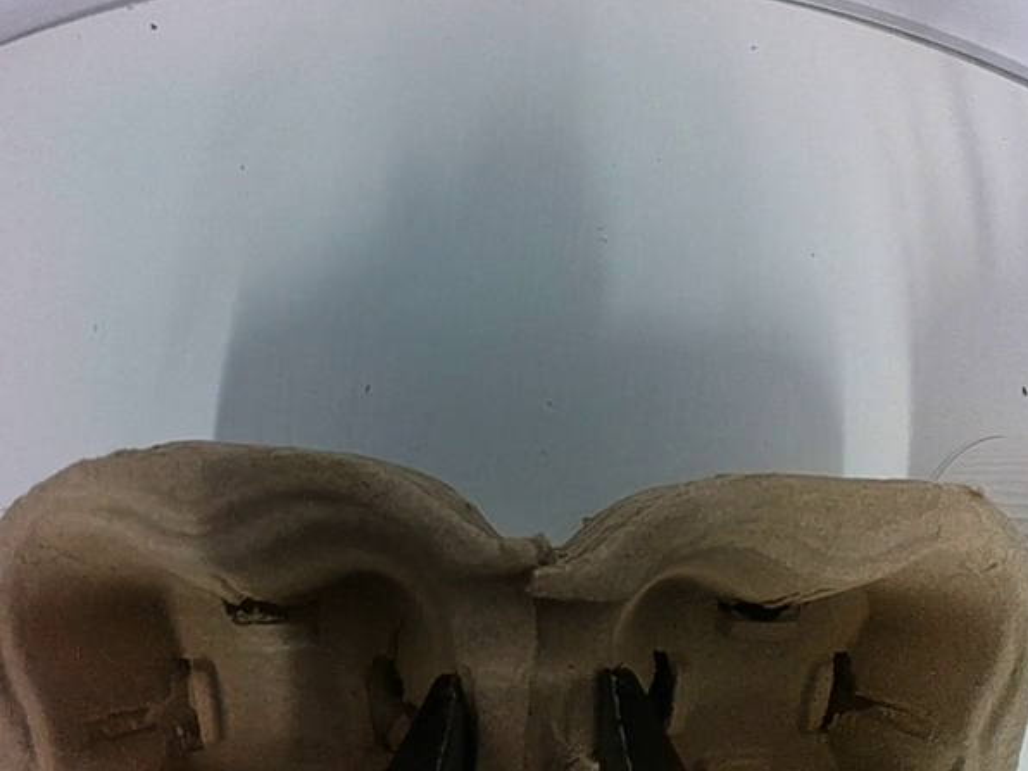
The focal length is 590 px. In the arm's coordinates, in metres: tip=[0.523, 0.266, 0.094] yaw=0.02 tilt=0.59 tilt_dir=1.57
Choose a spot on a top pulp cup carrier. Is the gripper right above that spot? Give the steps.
Top pulp cup carrier: at (518, 623)
Spot straight below the gripper: (535, 701)
Gap right in the picture ~ -0.002 m
Gap up in the picture ~ 0.018 m
Picture right, in the arm's axes = (cos(yaw), sin(yaw)) = (cos(0.02), sin(0.02)) = (1.000, 0.020)
Picture up, in the arm's axes = (-sin(yaw), cos(yaw)) = (-0.020, 1.000)
Move = gap right * picture right + gap up * picture up = -0.002 * (1.000, 0.020) + 0.018 * (-0.020, 1.000) = (-0.002, 0.018) m
Target = tip + move = (0.523, 0.266) + (-0.002, 0.018) = (0.521, 0.284) m
Length of the move = sqrt((-0.002)**2 + 0.018**2) = 0.018 m
Lined up (within 0.02 m)? 0.018 < 0.02, so yes
